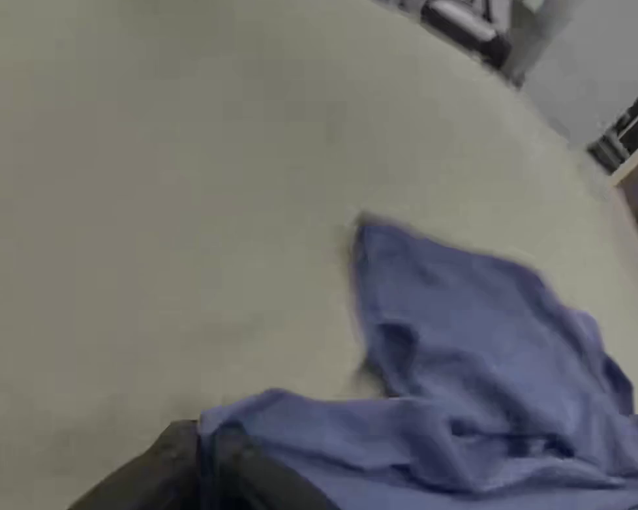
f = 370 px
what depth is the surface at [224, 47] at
30.5 cm
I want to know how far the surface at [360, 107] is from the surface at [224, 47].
14.0 cm
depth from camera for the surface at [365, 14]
56.5 cm
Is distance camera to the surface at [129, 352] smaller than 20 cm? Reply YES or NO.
YES
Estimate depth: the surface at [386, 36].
53.0 cm
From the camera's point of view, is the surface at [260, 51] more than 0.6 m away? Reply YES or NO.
NO
